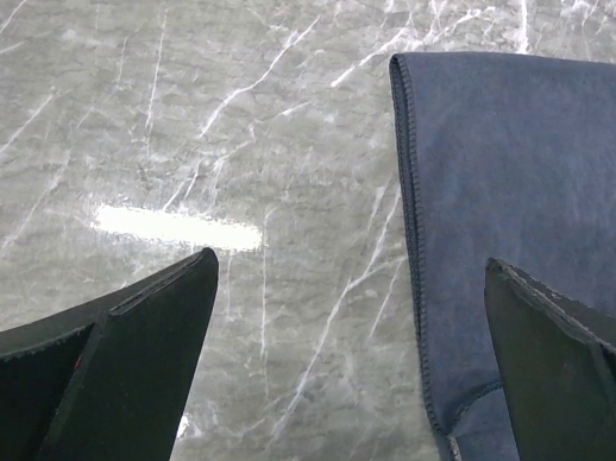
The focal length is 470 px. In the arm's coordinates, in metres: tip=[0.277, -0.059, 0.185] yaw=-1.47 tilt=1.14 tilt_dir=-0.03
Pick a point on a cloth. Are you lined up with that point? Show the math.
Cloth: at (555, 166)
Going straight down, the gripper lands at: (287, 295)
Gap right in the picture ≈ 0.213 m
Gap up in the picture ≈ 0.110 m
Picture right, in the arm's axes = (cos(yaw), sin(yaw)) = (cos(-1.47), sin(-1.47)) = (0.101, -0.995)
Picture up, in the arm's axes = (-sin(yaw), cos(yaw)) = (0.995, 0.101)
Move = gap right * picture right + gap up * picture up = 0.213 * (0.101, -0.995) + 0.110 * (0.995, 0.101) = (0.131, -0.201) m
New position = tip + move = (0.277, -0.059) + (0.131, -0.201) = (0.408, -0.260) m
Length of the move = sqrt(0.131^2 + (-0.201)^2) = 0.240 m
Lined up (within 0.02 m)? 0.240 >= 0.02, so no
